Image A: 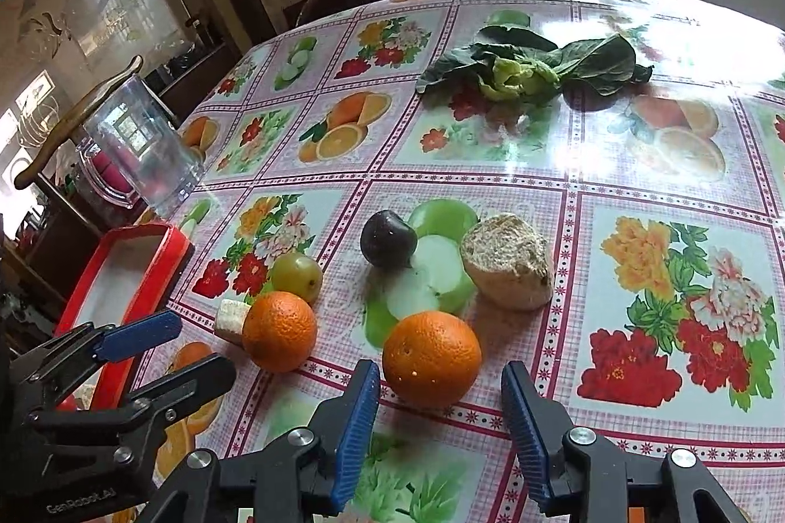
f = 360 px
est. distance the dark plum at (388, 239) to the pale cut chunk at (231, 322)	3.5 inches
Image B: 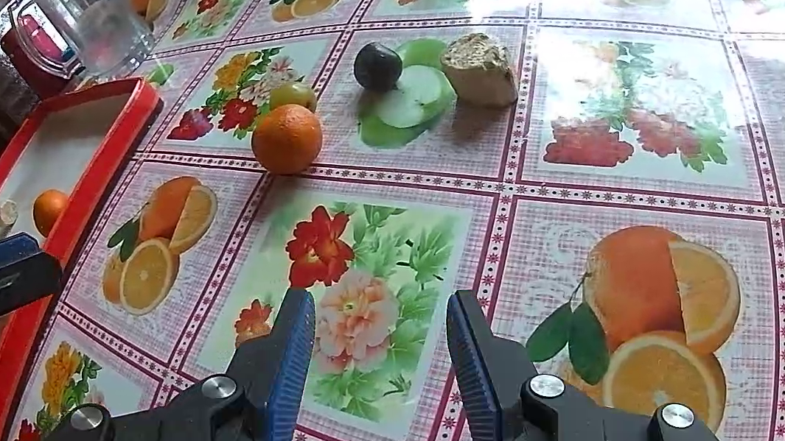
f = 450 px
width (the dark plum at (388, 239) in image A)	1.1 inches
